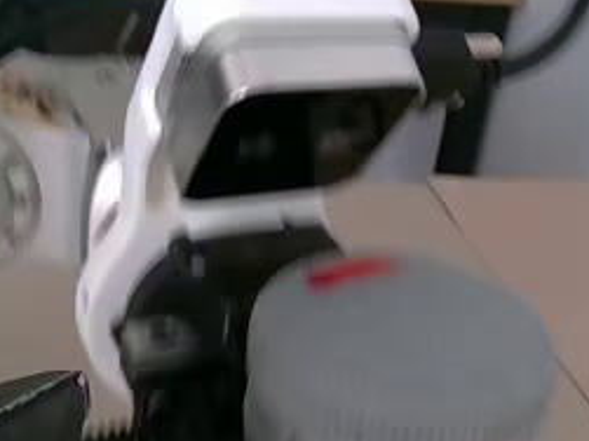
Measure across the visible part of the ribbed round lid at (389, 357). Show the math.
Physical span ≈ 4.6 cm
Opposite edges: (247, 357), (552, 357)
Apparent span = 552 − 247 = 305 px
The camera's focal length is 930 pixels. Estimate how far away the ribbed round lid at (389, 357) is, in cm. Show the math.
Distance = focal length × physical span ÷ apparent span = 930 × 4.6 ÷ 305 = 14.0 cm
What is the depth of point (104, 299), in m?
0.196
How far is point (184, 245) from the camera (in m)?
0.189
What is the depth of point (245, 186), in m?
0.183
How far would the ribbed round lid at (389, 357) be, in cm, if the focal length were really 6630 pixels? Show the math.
Distance = focal length × physical span ÷ apparent span = 6630 × 4.6 ÷ 305 = 100.0 cm
